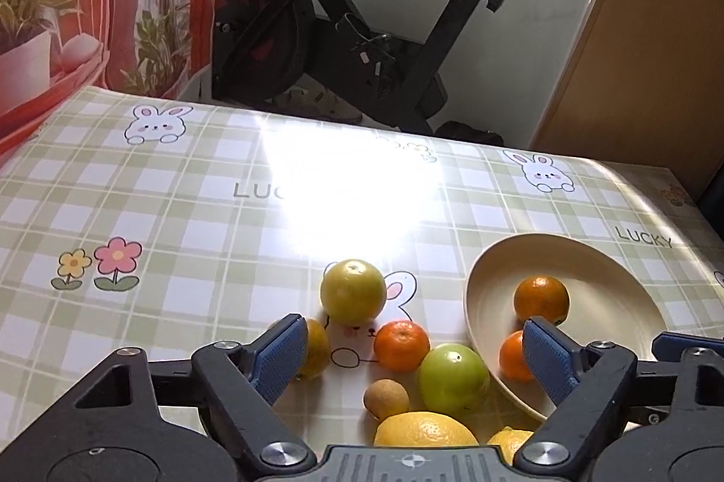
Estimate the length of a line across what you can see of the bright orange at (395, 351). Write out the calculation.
True size ≈ 3.4 cm
Edges: (385, 367), (415, 323)
Apparent size = √((415 − 385)² + (367 − 323)²) = 53 px
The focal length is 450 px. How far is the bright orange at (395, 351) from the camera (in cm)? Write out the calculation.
Depth = focal length × true size ÷ apparent size = 450 × 3.4 ÷ 53 = 28.9 cm
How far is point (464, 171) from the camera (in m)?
0.49
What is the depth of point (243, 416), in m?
0.07
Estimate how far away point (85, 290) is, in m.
0.26
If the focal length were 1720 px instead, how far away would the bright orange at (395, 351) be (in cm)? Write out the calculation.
Depth = focal length × true size ÷ apparent size = 1720 × 3.4 ÷ 53 = 110.3 cm
